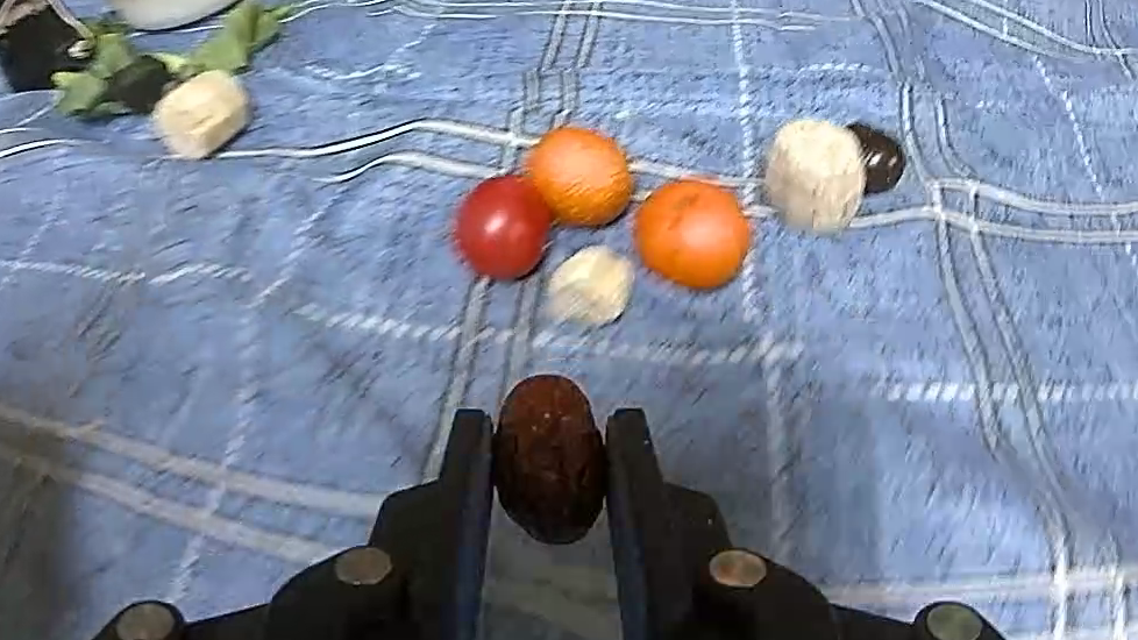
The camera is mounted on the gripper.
Operator: I want to know how far the orange seen at 690,228 is from the camera.
[A] 13.1 centimetres
[B] 20.2 centimetres
[C] 8.5 centimetres
Robot: [B] 20.2 centimetres
Operator: How wide is the orange seen at 690,228 from the gripper's point of view?
[A] 1.5 centimetres
[B] 3.4 centimetres
Robot: [B] 3.4 centimetres
Operator: need distance the small dark round fruit seen at 548,449 to the orange seen at 690,228
[A] 10.5 centimetres
[B] 5.4 centimetres
Robot: [A] 10.5 centimetres
